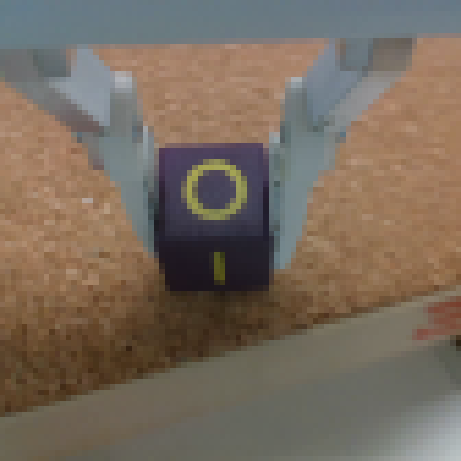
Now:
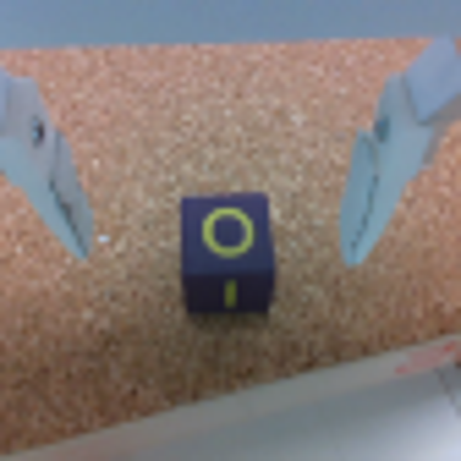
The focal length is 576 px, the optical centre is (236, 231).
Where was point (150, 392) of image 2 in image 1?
[148, 347]
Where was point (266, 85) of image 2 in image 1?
[247, 69]
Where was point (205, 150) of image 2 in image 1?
[190, 124]
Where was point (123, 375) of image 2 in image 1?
[115, 331]
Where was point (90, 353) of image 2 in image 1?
[77, 310]
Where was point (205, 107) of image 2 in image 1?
[188, 87]
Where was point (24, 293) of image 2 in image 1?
out of view
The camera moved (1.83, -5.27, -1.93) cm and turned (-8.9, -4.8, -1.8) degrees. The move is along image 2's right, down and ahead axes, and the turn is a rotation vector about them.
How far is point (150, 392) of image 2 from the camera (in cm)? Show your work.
Same point in image 1: (148, 347)
Lens distortion: small
Corrected for the turn = (148, 347) rotated by (8.9, 4.8, 1.8) degrees = (196, 253)
Disparity in y = 253 - 392 = -139 px
Pixels from centre = 253 - 231 = 22 px
Depth = (focal length · move down - pixels from centre · move ahead) / disparity = (576 · (-5.27) - 22 · (-1.93)) / (-139) = (-3035.52 - (-42.46)) / (-139) = -2993.06 / (-139) = 21.5 cm
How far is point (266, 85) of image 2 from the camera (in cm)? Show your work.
Same point in image 1: (247, 69)
Lens distortion: small
Corrected for the turn = (247, 69) rotated by (8.9, 4.8, 1.8) degrees = (305, -33)
Disparity in y = -33 - 85 = -118 px
Pixels from centre = -33 - 231 = -264 px
Depth = (focal length · move down - pixels from centre · move ahead) / disparity = (576 · (-5.27) - (-264) · (-1.93)) / (-118) = (-3035.52 - 509.52) / (-118) = -3545.04 / (-118) = 30.0 cm
